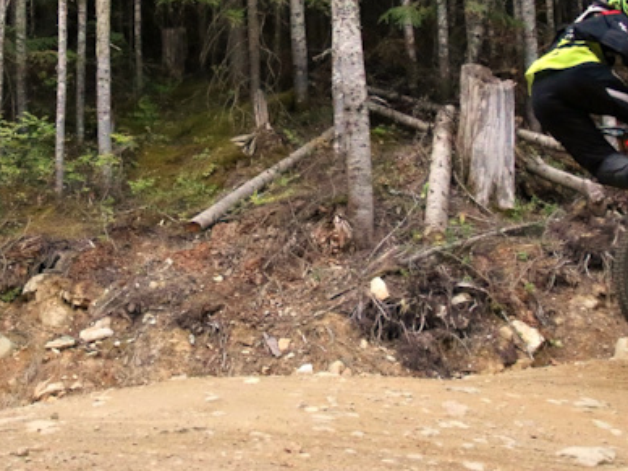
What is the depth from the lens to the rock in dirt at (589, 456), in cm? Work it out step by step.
Opposite edges: (556, 454), (616, 455)
Real span parallel to the image plane: about 31.7 cm
Apparent span = sqrt((616 - 556)^2 + (455 - 454)^2) = 60 px
Focal length: about 640 px
Depth = focal length * real span / apparent span = 640 * 31.7 / 60 = 338.1 cm
